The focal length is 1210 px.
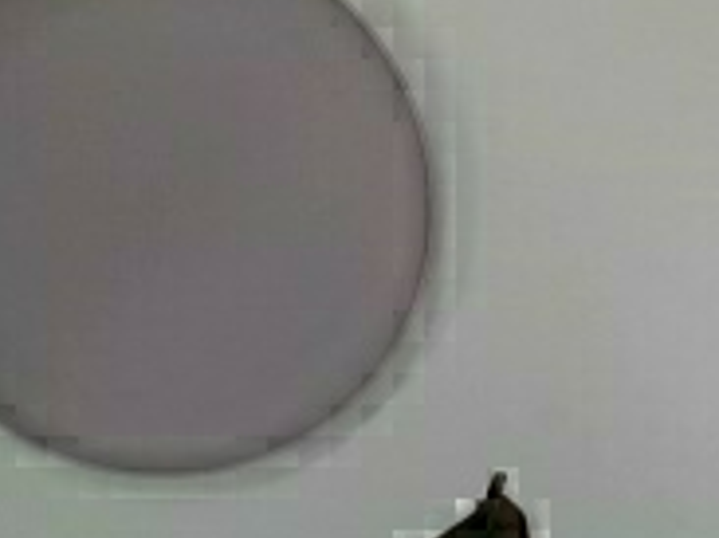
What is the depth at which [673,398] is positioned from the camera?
0.523 m

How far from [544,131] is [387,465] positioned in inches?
6.39

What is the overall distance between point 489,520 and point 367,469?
1.258 feet

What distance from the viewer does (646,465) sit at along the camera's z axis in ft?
1.710

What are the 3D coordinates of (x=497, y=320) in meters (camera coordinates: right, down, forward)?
(0.060, 0.022, 0.529)

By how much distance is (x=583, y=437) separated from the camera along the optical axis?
52.3cm

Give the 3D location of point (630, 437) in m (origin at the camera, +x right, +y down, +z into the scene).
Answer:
(0.119, 0.074, 0.522)

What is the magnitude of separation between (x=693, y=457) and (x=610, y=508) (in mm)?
43

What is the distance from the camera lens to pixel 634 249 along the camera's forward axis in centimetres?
52.8

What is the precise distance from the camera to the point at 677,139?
53.1cm

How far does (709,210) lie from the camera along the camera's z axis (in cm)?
52.8

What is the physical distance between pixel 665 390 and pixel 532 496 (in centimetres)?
7.5

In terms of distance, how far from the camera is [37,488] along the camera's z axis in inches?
20.96

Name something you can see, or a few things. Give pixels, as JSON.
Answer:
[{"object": "lilac plate", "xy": [155, 190]}]

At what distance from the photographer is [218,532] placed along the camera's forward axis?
52.7cm
